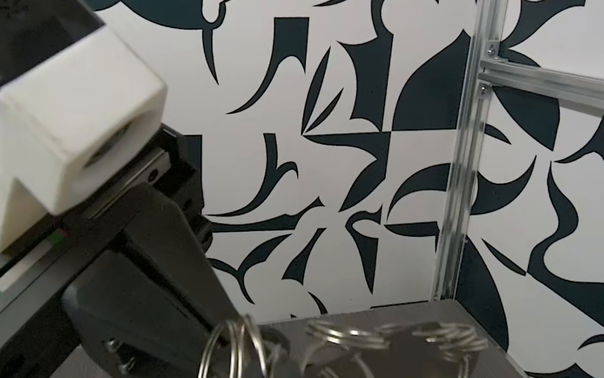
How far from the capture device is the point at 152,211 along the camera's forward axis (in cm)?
15.4

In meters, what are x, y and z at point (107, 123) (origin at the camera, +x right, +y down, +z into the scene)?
(-0.041, -0.013, 0.087)

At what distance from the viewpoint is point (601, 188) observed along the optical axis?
1.948ft

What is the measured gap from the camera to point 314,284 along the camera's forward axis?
83.7cm

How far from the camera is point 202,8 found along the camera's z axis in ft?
1.98

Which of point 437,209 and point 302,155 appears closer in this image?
point 302,155

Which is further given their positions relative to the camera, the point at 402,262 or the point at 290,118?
the point at 402,262

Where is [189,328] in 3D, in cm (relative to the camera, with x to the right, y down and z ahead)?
(-3.7, 4.2, 14.5)

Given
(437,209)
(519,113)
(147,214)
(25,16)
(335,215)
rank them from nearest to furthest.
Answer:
(25,16)
(147,214)
(519,113)
(335,215)
(437,209)

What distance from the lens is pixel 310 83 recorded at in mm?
692

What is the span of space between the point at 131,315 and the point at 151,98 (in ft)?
0.25

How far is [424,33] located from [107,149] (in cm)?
70.5

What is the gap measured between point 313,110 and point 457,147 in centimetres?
29.0

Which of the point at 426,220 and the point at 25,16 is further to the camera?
the point at 426,220

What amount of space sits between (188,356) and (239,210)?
601 mm

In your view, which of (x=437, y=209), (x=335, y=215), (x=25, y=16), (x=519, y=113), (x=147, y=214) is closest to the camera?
(x=25, y=16)

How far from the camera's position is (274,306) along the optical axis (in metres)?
0.83

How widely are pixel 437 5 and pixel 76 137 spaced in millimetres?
731

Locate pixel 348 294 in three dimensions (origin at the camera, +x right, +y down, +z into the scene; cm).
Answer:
(8.3, 18.5, 86.7)

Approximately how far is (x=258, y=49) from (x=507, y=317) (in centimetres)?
58.0

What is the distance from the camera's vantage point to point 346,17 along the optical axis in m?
0.67

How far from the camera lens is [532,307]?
2.362 feet

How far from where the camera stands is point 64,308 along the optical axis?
0.451 ft
